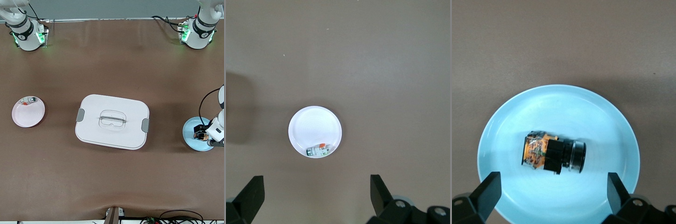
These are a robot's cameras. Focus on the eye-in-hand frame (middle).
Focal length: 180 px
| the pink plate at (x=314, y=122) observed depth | 62.8 centimetres |
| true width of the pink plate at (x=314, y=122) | 18.6 centimetres |
